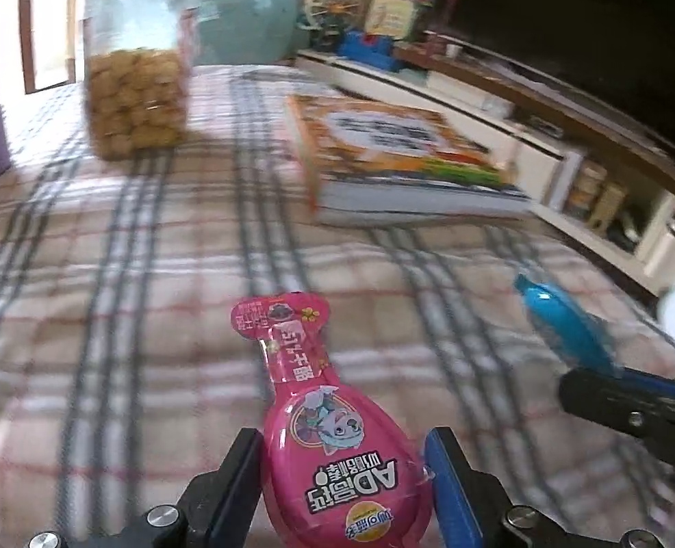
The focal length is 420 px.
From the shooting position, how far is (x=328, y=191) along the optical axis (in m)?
0.250

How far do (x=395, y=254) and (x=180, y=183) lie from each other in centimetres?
15.3

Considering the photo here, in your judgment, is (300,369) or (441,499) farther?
(300,369)

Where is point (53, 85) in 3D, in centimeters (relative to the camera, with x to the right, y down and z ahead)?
(-155.8, -111.6, 179.4)

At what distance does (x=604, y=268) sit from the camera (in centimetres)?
121.3

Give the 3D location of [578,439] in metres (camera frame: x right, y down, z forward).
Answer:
(0.110, 0.072, 0.158)

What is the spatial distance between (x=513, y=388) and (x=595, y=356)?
0.043 metres

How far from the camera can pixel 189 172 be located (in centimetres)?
28.5

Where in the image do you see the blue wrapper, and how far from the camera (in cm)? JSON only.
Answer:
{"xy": [565, 326], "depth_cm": 14.6}

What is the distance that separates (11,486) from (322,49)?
1.873 m

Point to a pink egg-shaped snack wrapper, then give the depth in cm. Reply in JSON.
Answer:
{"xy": [335, 449], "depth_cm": 10.1}

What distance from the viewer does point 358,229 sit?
255 mm

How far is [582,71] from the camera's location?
114.5cm

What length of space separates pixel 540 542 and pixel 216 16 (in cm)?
174.5

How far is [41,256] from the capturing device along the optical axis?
198 mm

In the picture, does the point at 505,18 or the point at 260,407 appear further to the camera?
the point at 505,18

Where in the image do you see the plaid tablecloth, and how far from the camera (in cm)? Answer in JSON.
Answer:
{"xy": [89, 326], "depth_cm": 16.5}

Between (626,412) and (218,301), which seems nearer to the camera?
(626,412)

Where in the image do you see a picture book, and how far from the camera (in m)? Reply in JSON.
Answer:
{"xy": [404, 162], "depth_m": 0.289}

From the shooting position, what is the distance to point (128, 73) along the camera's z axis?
0.260m

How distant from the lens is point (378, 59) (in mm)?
1511
